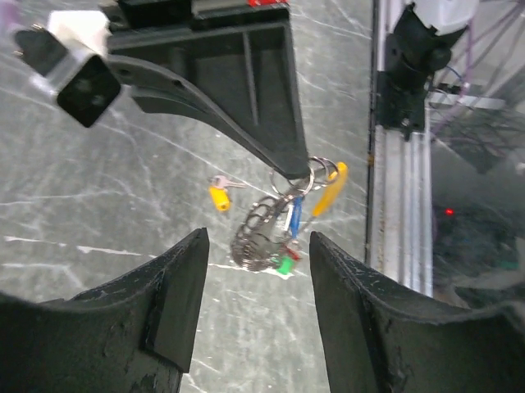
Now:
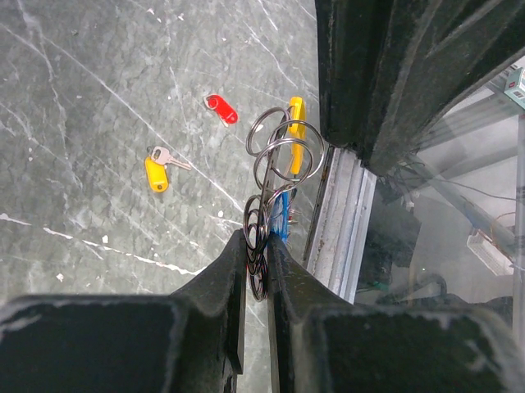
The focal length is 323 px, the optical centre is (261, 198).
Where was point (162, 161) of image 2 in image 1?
[222, 186]
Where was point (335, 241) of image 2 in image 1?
[395, 218]
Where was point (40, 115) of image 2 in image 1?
[134, 176]
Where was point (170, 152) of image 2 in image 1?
[226, 177]
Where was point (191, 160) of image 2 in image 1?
[245, 179]
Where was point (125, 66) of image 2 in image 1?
[182, 123]
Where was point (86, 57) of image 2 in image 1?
[155, 127]
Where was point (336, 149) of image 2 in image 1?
[378, 132]
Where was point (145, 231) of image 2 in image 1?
[220, 243]
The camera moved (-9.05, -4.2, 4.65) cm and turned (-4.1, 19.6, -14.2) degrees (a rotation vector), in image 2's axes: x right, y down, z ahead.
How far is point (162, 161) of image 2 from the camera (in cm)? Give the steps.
Same point in image 1: (222, 186)
Lens distortion: small
Corrected for the turn = (222, 186) rotated by (4.1, -19.6, 14.2) degrees = (109, 135)
Shift in x = 109 - 162 = -53 px
Pixels from centre = 109 - 261 = -152 px
Depth = (focal length · move right - pixels from centre · move ahead) / shift = (323 · (-9.05) - (-152) · 4.65) / (-53) = (-2923.15 - (-706.8)) / (-53) = -2216.35 / (-53) = 41.8 cm
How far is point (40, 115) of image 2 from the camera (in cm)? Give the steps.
Same point in image 1: (134, 176)
Lens distortion: small
Corrected for the turn = (134, 176) rotated by (4.1, -19.6, 14.2) degrees = (-6, 91)
Shift in x = -6 - 40 = -46 px
Pixels from centre = -6 - 261 = -267 px
Depth = (focal length · move right - pixels from centre · move ahead) / shift = (323 · (-9.05) - (-267) · 4.65) / (-46) = (-2923.15 - (-1241.55)) / (-46) = -1681.6 / (-46) = 36.6 cm
